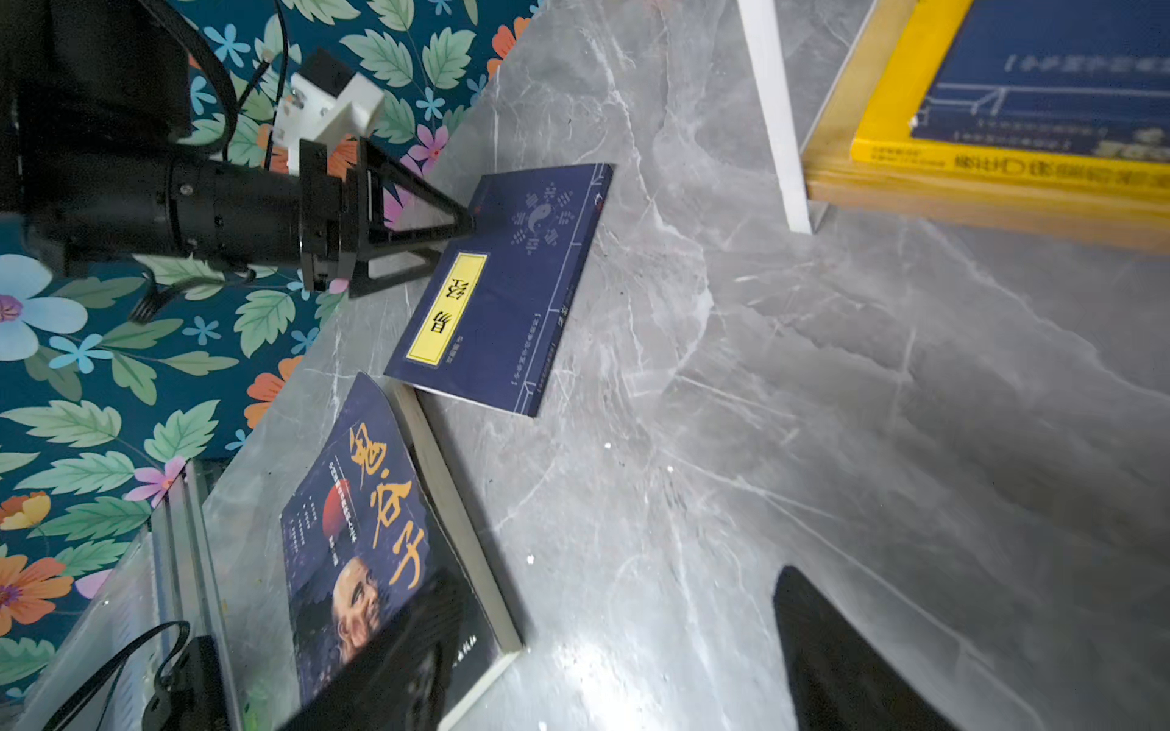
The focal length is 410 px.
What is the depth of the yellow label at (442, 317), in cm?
31.2
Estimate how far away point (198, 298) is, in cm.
42.4
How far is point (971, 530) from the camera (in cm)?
15.4
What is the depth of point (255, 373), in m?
0.483
